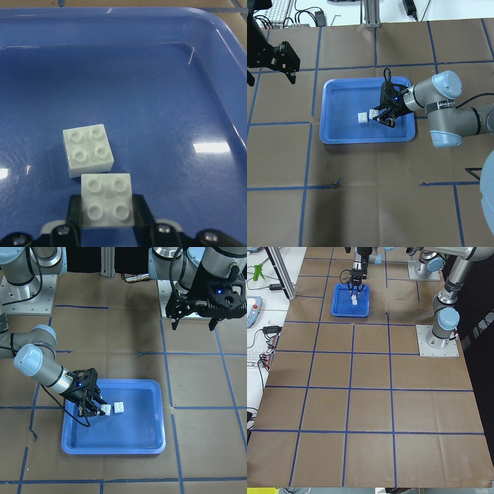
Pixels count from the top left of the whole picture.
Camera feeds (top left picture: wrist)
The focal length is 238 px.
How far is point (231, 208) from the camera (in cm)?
17.6
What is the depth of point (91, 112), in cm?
21.3
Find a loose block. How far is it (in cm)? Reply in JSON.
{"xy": [87, 151], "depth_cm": 17.1}
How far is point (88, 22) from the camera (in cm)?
24.2
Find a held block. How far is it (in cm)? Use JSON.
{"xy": [107, 200], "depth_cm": 14.5}
